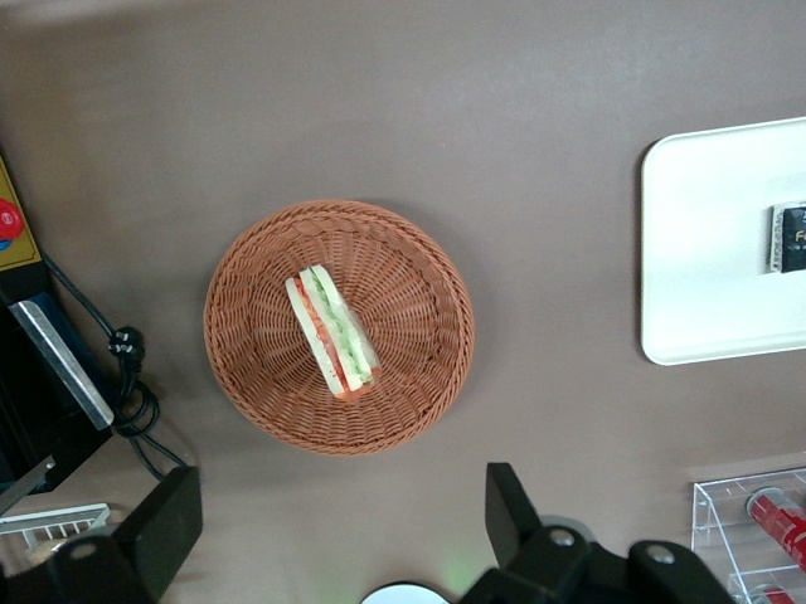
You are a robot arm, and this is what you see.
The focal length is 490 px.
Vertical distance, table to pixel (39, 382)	0.086 m
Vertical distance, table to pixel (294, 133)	0.000 m
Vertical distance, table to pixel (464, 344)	0.051 m
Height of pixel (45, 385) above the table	0.081 m
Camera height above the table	0.551 m
